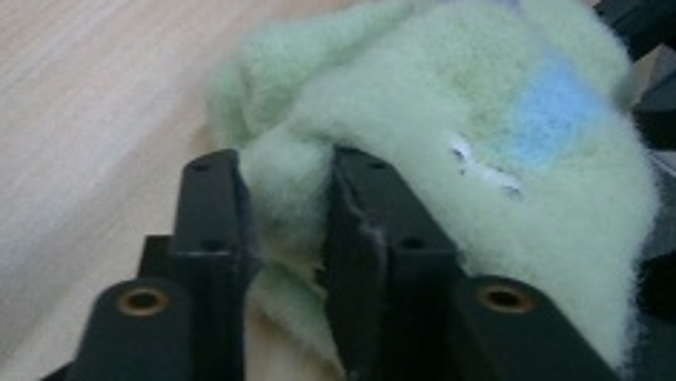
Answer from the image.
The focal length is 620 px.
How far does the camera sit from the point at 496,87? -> roughly 10.6 centimeters
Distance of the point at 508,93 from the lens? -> roughly 10.6 centimeters
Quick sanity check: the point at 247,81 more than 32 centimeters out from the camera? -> no
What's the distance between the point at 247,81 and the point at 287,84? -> roughly 1.4 centimeters
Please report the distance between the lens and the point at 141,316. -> roughly 6.4 centimeters
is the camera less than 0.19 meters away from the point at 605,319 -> yes
